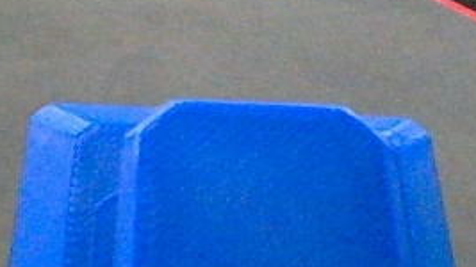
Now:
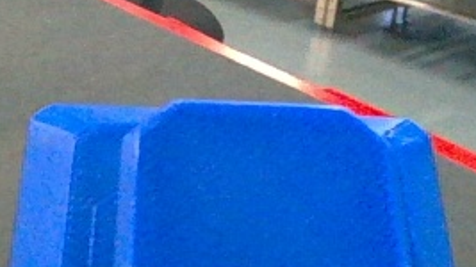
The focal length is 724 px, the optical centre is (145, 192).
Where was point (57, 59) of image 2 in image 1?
[416, 57]
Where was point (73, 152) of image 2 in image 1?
moved
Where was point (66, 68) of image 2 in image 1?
[427, 66]
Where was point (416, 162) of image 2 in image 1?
on the gripper
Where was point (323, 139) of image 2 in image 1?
on the gripper
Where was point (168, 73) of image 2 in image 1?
out of view
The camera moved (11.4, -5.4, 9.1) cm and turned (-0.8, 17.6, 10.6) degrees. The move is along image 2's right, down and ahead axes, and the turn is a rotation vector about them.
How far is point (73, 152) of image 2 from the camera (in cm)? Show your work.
Match in image 1: it moved, so can't triangulate
Depth ~ 7.4 cm
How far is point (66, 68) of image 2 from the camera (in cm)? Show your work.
Match in image 1: (427, 66)
Lens distortion: small
With the camera's turn undone = (427, 66) rotated by (0.8, -17.6, -10.6) degrees = (167, 37)
Parallax in x = 167 - 66 = 101 px
Pixels from centre = 167 - 145 = 22 px
Depth = (focal length * move right - pixels from centre * move ahead) / parallax = (724 * 11.4 - 22 * 9.1) / 101 = (8253.6 - 200.2) / 101 = 8053.4 / 101 = 79.7 cm
